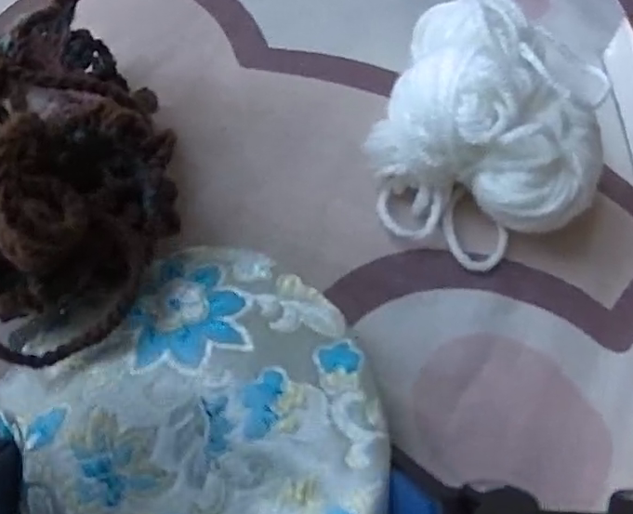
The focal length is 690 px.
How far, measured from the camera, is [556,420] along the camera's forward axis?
7.05 inches

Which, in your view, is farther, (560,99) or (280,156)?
(280,156)

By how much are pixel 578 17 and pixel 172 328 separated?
0.201 metres

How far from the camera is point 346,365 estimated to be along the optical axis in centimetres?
13.2

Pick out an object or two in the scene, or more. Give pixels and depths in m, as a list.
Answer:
- pale floral pouch (201, 447): 0.119 m

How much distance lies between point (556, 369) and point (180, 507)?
115 mm

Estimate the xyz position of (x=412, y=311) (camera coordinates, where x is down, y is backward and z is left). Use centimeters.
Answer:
(1.5, -18.6, -2.6)

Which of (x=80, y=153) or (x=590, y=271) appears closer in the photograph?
(x=80, y=153)

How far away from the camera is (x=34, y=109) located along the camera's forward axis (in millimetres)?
134

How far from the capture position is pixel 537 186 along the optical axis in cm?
17.2

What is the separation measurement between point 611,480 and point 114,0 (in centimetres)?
21.8

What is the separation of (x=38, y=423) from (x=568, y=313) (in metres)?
0.145

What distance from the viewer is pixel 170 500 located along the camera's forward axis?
0.379ft

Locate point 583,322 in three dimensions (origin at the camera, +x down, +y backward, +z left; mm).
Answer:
(18, -191, -78)

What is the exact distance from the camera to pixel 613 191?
211 mm

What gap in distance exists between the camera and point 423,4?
233mm

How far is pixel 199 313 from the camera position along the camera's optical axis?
0.434 ft

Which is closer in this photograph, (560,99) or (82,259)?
(82,259)
